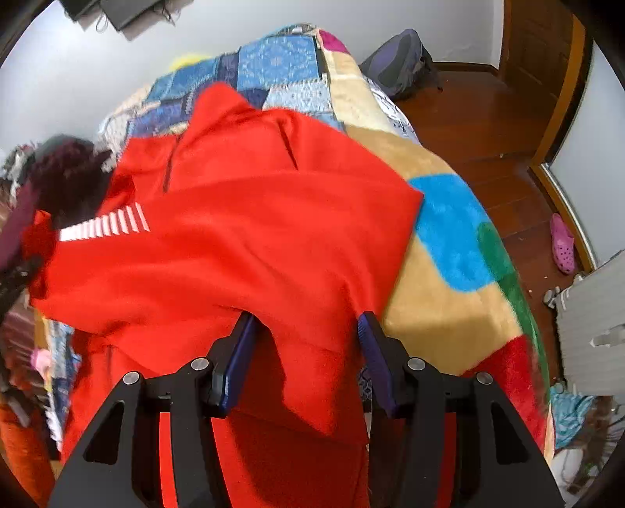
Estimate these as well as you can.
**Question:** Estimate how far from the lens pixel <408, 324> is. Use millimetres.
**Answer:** roughly 129 mm

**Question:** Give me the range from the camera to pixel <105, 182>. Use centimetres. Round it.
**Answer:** roughly 34 cm

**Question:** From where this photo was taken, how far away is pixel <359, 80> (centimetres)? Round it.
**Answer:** roughly 42 cm

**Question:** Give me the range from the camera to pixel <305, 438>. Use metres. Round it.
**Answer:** roughly 0.09 m

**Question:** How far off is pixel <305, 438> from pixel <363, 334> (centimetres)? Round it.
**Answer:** roughly 6 cm

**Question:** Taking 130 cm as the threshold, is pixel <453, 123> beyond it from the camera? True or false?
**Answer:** false

